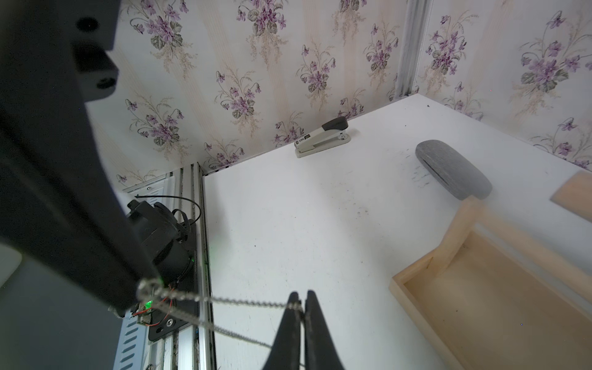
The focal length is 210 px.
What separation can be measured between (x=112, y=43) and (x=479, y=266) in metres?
0.443

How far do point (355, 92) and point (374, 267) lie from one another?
549 millimetres

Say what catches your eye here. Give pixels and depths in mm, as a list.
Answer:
- stapler (322, 141): 543 mm

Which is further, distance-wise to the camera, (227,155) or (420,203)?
(227,155)

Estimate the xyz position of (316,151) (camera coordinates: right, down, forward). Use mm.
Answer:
(51, -80, 552)

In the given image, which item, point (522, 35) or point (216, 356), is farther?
point (522, 35)

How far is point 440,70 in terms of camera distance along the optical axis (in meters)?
0.616

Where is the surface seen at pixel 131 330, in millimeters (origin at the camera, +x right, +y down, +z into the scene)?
(-259, 212, 321)

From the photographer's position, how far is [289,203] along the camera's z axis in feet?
1.473

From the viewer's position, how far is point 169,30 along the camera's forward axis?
43.4cm

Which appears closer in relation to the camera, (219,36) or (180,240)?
(180,240)

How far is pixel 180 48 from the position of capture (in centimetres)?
45.7

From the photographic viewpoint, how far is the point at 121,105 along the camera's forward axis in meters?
0.472

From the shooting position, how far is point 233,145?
0.630 metres

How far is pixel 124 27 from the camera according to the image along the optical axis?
0.406 meters

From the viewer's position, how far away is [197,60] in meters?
0.480

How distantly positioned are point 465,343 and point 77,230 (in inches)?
14.38

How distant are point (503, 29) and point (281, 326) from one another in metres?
0.705
